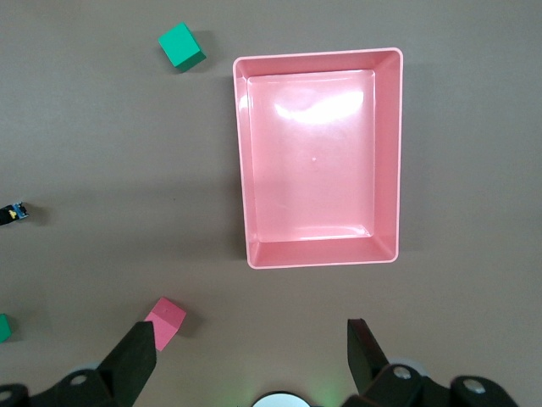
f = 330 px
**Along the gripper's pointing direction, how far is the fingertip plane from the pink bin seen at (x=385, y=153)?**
0.387 m

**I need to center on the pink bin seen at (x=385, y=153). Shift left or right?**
right

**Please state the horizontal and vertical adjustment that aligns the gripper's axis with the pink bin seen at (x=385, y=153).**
0.200 m to the right / 0.101 m up

